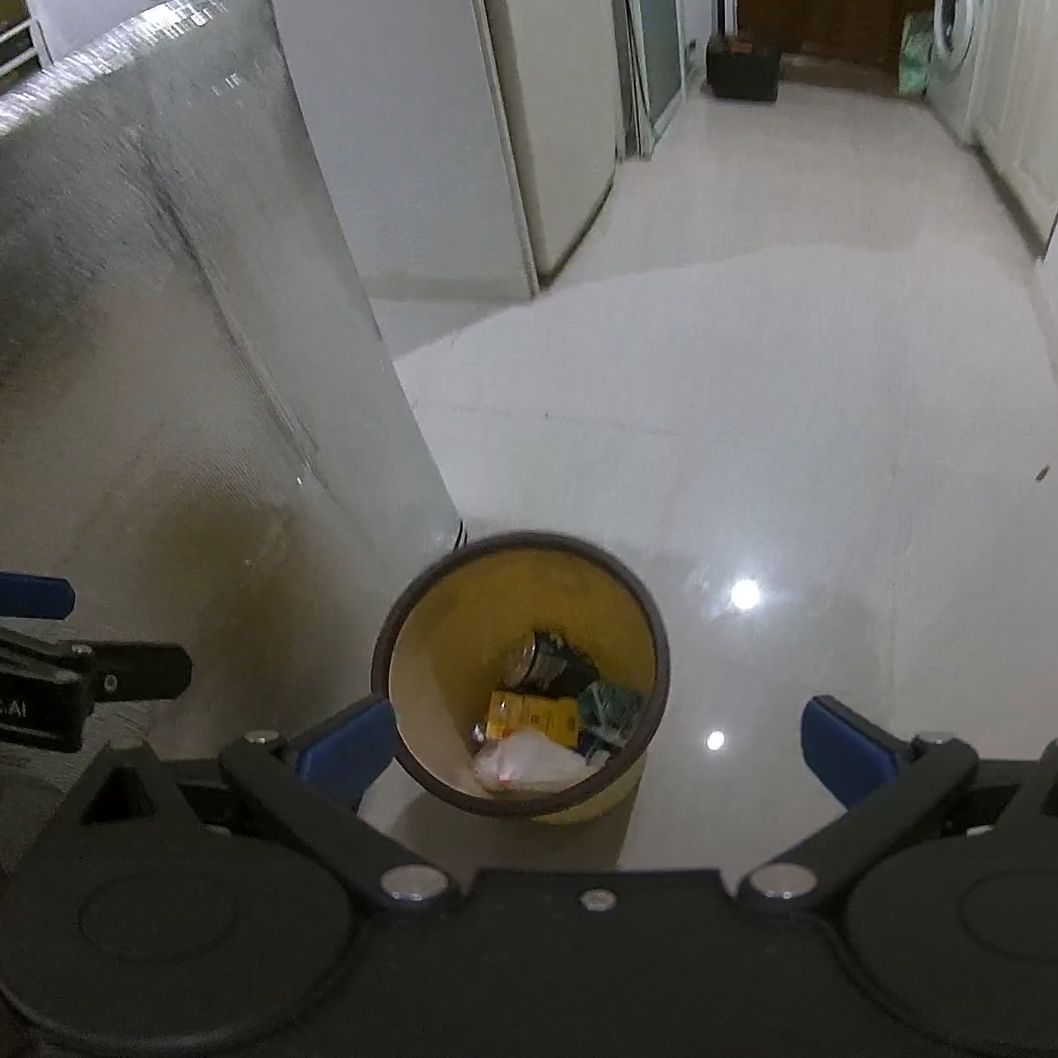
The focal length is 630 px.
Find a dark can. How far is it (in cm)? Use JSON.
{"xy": [550, 667], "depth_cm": 65.9}
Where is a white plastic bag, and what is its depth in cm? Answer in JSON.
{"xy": [522, 762], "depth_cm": 59.5}
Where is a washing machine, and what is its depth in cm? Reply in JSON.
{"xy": [963, 103], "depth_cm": 148.1}
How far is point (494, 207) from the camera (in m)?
1.00
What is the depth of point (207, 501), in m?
0.39
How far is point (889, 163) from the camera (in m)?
1.48
